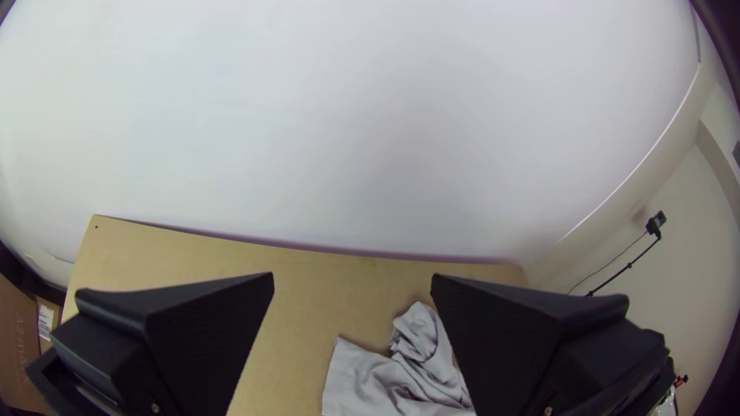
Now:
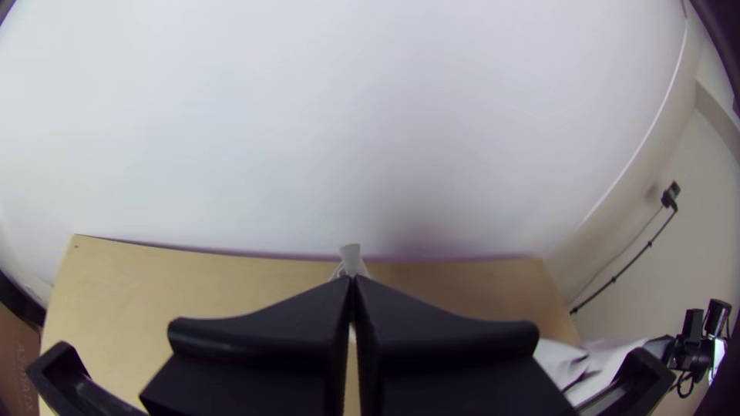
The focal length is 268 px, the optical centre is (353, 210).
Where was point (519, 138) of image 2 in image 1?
[510, 162]
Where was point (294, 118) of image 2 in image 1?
[318, 133]
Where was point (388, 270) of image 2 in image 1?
[381, 264]
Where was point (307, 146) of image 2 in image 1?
[326, 157]
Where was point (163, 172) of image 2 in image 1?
[190, 166]
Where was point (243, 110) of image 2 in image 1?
[274, 122]
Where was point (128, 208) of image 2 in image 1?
[150, 194]
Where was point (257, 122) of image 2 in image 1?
[284, 133]
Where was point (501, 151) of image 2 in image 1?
[492, 172]
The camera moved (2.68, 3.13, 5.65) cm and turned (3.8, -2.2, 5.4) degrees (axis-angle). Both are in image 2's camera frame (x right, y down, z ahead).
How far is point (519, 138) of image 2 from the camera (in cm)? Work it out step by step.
Match in image 1: (510, 162)
Lens distortion: too large to triangulate
Estimated depth ≈ 37.7 cm
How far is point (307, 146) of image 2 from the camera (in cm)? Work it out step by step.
Match in image 1: (326, 157)
Lens distortion: small
Corrected for the turn = (326, 157) rotated by (-3.8, 2.2, -5.4) degrees = (333, 178)
Parallax in y = 178 - 146 = 32 px
Pixels from centre = 178 - 210 = -32 px
Depth = (focal length · move down - pixels from centre · move ahead) / parallax = (268 · 3.13 - (-32) · 5.65) / 32 = (838.84 - (-180.8)) / 32 = 1019.64 / 32 = 31.9 cm
